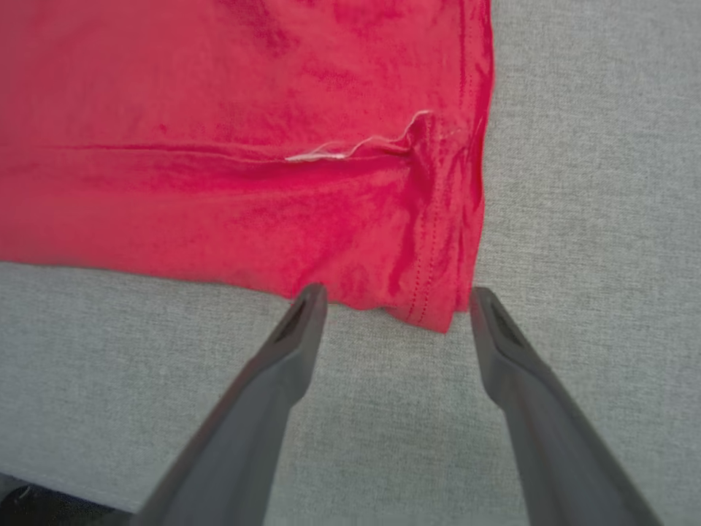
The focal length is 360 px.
### what is distance of the spot at column 250, row 36 to the camera
In centimetres, please. No need to be exact.
19 cm

### Is the shirt seen at column 209, row 183 more distant from the camera than 7 cm? Write 1 for yes and 0 for no.
1

### Nearer to camera: the spot at column 209, row 66, or the spot at column 469, row 222?
the spot at column 469, row 222

### What distance is the spot at column 450, row 456 from the camera at in centimetres? No need to be exact.
15 cm

### Depth to the spot at column 357, row 90, please. In centimetres, please. No need to be exact.
17 cm

### Find the distance between the spot at column 471, row 114 and the camera. In centimetres, please. No need to be exact.
16 cm

### need distance the spot at column 250, row 36 to the spot at column 293, row 244
In centimetres, please. No need to be exact.
12 cm

